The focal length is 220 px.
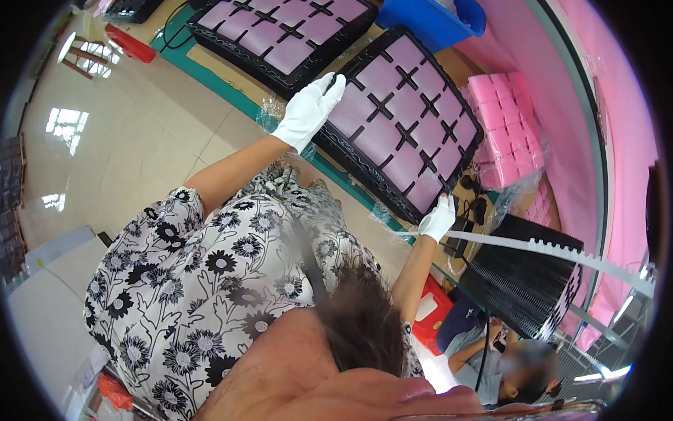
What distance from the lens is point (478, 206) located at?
65.1cm

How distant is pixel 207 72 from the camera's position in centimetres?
43.0

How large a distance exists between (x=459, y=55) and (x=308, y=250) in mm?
879

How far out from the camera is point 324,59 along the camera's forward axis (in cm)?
39.5

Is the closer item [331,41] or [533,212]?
[331,41]

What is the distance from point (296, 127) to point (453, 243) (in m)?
0.61

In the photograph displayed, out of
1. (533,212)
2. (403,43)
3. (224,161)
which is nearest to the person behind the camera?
(224,161)

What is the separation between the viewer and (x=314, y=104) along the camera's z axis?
0.31 meters

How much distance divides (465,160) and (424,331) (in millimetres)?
1162

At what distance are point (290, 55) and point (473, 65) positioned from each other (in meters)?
0.71

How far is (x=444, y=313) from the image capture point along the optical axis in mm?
1202

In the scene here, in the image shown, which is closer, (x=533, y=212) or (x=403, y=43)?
(x=403, y=43)

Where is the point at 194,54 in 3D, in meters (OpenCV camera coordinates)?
(-0.407, -0.454, 0.403)

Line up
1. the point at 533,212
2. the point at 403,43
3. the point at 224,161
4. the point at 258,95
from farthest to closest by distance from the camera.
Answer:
the point at 533,212 → the point at 258,95 → the point at 403,43 → the point at 224,161

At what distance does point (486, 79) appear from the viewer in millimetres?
460

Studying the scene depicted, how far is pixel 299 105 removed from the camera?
0.31 metres

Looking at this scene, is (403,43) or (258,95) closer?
(403,43)

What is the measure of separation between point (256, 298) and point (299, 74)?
428mm

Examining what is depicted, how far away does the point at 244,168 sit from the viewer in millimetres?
306

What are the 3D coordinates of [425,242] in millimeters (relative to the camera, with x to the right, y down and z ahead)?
(181, 65, 415)

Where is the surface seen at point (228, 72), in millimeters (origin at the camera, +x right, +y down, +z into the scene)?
(-286, -371, 446)

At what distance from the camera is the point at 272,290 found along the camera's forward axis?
0.17 meters

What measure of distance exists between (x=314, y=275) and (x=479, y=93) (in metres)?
0.65
